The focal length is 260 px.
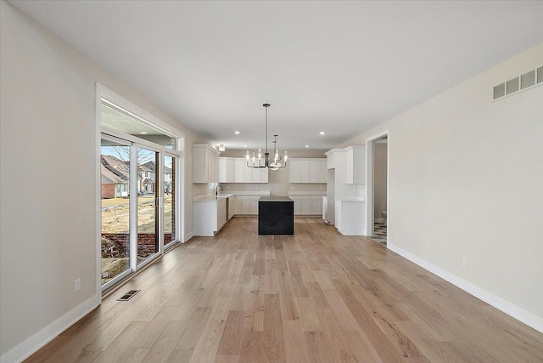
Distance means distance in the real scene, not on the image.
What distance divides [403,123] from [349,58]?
278 cm

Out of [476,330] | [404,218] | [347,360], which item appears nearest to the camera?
[347,360]

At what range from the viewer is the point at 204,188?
308 inches

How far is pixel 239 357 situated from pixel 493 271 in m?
2.93

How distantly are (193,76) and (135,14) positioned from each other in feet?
3.89

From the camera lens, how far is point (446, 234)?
3740 millimetres

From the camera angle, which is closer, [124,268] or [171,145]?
[124,268]

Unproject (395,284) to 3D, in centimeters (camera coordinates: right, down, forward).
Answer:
(168, 138, 354)

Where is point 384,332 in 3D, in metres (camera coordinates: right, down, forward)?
(1.03, 1.37, 2.39)

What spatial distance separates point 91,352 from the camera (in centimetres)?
210

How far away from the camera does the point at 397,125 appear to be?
17.0 feet

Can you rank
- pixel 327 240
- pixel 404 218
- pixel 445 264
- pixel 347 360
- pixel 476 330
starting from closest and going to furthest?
pixel 347 360 → pixel 476 330 → pixel 445 264 → pixel 404 218 → pixel 327 240

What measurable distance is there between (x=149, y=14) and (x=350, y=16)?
1554 millimetres

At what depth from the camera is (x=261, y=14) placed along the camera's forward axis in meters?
2.02

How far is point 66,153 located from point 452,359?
3720 millimetres

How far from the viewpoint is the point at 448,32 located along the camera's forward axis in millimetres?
2275

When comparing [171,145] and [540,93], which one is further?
[171,145]

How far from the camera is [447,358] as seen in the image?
205cm

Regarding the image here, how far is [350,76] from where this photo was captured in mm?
3219

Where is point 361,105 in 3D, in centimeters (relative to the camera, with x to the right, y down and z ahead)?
(153, -129, 449)

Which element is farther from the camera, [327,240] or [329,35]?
[327,240]

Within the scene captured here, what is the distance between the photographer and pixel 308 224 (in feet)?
27.9

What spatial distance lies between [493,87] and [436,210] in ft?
5.88
